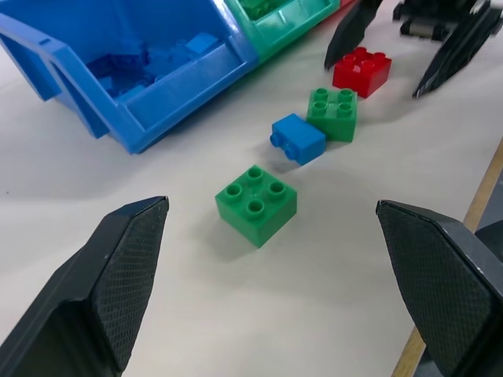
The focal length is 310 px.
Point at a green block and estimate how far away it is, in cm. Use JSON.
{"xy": [257, 203], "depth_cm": 15.8}
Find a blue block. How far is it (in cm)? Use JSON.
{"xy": [302, 143], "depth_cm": 19.3}
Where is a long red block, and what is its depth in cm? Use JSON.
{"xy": [362, 71], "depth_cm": 23.1}
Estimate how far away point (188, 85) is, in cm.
20.5
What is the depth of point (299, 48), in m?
0.293
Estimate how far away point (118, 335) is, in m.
0.065
